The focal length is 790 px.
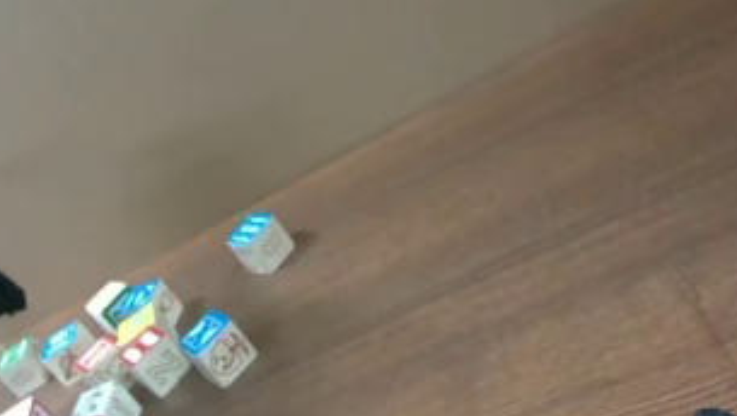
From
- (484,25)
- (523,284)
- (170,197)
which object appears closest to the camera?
(523,284)

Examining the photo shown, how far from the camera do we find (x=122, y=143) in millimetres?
631

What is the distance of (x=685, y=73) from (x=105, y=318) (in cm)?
42.3

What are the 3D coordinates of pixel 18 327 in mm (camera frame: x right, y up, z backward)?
(-328, -112, -713)

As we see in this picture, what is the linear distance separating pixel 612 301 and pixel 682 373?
5.5 cm

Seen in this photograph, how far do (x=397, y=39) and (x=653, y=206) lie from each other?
268 mm

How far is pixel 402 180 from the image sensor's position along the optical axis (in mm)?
556

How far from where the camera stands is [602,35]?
0.570 meters

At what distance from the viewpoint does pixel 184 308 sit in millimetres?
574

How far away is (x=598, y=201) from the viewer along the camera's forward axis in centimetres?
42.4

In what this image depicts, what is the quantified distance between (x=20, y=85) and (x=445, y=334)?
40.6 centimetres

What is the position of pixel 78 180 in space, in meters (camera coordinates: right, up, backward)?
(-0.246, 0.023, -0.645)

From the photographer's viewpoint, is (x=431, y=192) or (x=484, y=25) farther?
(x=484, y=25)

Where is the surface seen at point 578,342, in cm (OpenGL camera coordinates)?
(9.0, -5.8, -35.4)

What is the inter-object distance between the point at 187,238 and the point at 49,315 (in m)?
0.157

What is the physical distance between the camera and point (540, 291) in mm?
392

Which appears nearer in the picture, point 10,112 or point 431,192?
point 431,192

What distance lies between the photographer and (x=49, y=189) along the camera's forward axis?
649 millimetres

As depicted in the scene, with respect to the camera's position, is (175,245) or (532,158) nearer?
(532,158)

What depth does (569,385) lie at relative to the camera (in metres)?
0.338

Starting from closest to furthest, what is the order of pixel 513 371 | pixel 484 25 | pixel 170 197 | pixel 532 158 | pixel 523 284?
pixel 513 371, pixel 523 284, pixel 532 158, pixel 484 25, pixel 170 197

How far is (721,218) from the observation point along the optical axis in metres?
0.368

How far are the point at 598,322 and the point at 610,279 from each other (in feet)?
0.086
